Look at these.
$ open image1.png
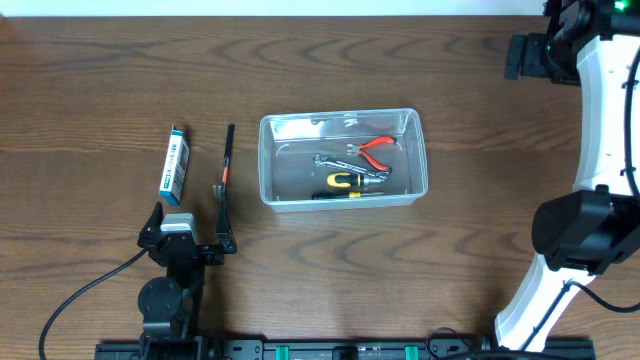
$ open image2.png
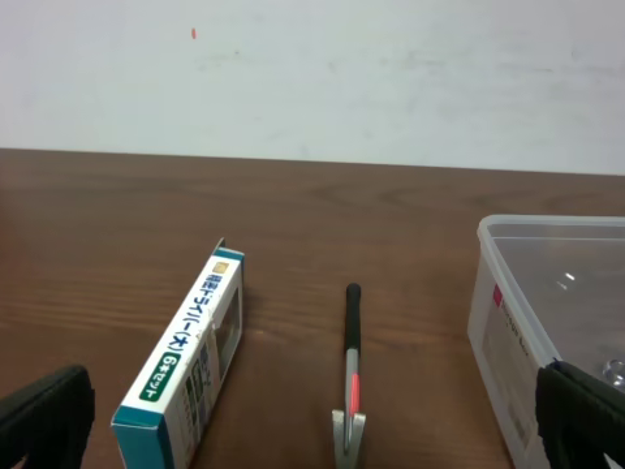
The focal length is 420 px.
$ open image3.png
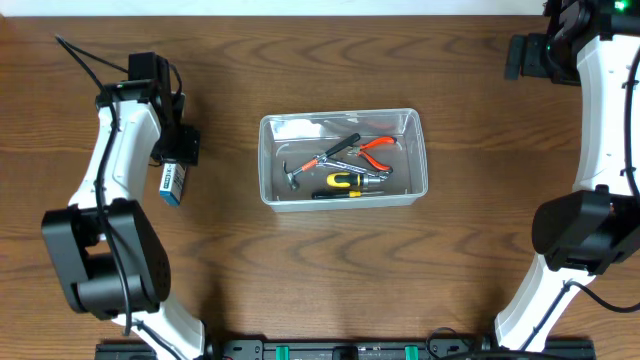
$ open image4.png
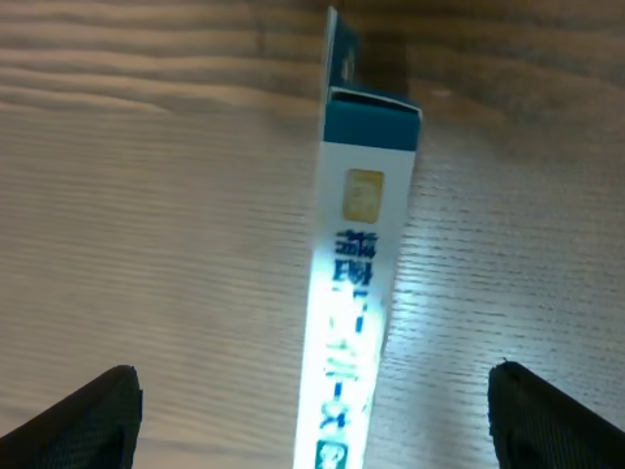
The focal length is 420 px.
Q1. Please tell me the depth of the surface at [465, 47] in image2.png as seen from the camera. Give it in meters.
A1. About 0.513 metres from the camera.

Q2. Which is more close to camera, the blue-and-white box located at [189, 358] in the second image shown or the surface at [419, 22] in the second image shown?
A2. The blue-and-white box located at [189, 358] in the second image shown is in front.

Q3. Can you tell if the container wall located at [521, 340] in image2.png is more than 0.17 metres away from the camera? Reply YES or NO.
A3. YES.

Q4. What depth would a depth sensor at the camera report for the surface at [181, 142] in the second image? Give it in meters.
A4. It's about 0.623 metres away.

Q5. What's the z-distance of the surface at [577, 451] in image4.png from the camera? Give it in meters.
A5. Its depth is about 0.061 metres.

